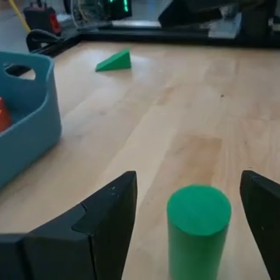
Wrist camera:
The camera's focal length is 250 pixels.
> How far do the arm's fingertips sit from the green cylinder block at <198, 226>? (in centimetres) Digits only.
1.8
